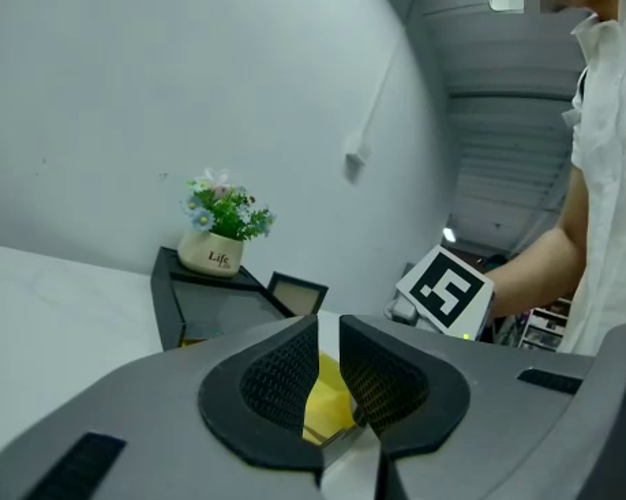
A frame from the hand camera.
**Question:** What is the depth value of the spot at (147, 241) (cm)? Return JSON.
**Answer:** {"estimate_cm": 37.8}

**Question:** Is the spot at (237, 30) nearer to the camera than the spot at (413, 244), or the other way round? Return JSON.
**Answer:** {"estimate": "spot at (237, 30)"}

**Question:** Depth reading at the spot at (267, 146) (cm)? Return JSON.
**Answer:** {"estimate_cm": 48.9}

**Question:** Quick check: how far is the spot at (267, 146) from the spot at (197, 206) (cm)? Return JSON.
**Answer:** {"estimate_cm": 27.9}

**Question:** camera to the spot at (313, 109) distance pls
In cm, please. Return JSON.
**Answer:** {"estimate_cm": 53.2}

